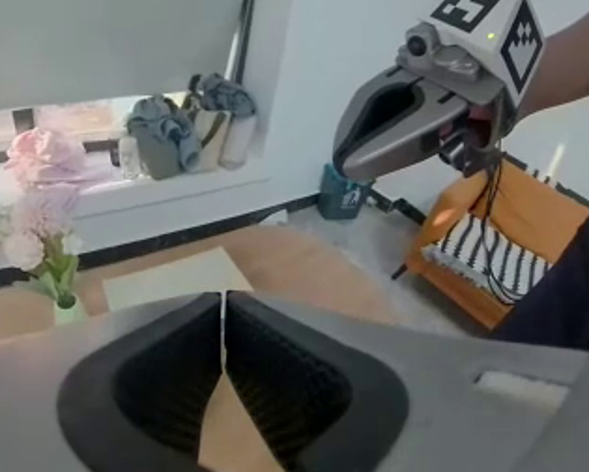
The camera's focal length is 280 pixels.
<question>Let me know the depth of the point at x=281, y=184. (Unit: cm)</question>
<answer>Roughly 142.0 centimeters.</answer>
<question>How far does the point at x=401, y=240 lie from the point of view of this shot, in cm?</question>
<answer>About 174.5 centimeters.</answer>
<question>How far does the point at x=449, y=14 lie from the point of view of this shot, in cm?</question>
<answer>The depth is 17.4 centimeters.</answer>
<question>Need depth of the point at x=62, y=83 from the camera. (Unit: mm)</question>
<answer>Its depth is about 645 millimeters.</answer>
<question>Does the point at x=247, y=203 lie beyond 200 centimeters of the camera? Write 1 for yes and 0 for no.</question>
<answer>0</answer>
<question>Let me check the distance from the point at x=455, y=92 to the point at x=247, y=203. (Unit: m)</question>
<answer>~1.206 meters</answer>
